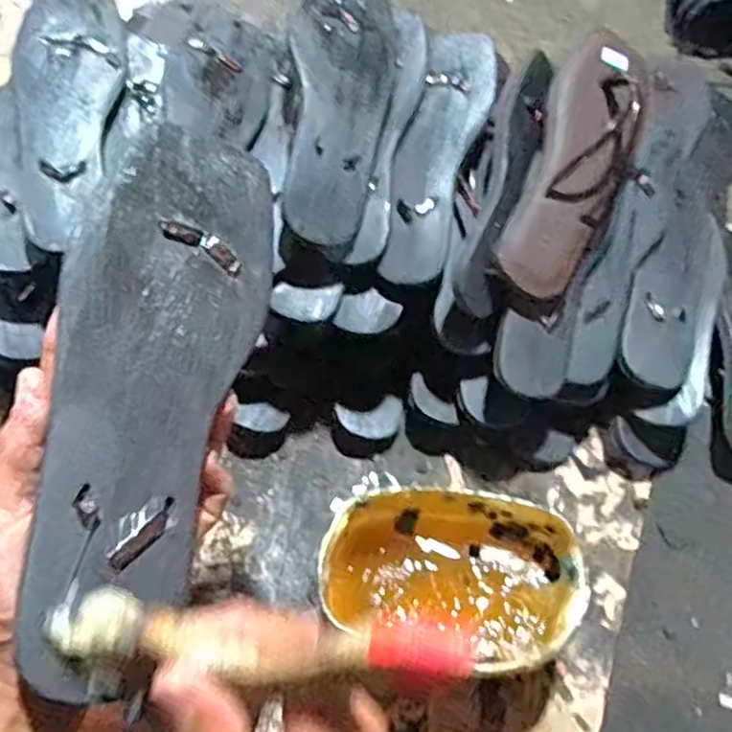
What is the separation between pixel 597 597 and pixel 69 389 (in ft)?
1.64

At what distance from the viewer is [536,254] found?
1.855 feet

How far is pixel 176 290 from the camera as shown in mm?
330

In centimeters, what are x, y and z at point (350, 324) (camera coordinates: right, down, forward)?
(-1.4, -3.6, 59.9)

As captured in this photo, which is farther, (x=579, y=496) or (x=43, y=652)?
(x=579, y=496)

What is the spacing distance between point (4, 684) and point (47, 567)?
5.6cm

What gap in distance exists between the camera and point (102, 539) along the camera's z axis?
0.937 ft

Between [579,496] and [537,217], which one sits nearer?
[537,217]

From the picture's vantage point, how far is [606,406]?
684 mm

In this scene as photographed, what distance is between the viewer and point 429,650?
0.56m

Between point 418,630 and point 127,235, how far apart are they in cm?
40.4

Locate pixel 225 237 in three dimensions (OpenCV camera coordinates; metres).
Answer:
(-0.071, -0.065, 0.350)

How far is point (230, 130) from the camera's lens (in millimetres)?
589

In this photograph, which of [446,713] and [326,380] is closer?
[446,713]

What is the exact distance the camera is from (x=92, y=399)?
295 mm

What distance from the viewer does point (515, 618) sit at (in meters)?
0.57

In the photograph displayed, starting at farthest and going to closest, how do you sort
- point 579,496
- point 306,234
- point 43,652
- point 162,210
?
point 579,496 > point 306,234 > point 162,210 > point 43,652

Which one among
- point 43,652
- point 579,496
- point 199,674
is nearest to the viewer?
point 199,674

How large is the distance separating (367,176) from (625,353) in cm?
27.5

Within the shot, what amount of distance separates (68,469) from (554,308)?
430mm

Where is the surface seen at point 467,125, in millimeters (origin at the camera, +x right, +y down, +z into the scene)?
(90, -213, 610)

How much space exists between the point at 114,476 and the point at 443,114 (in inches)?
17.96

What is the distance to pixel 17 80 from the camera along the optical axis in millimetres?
590
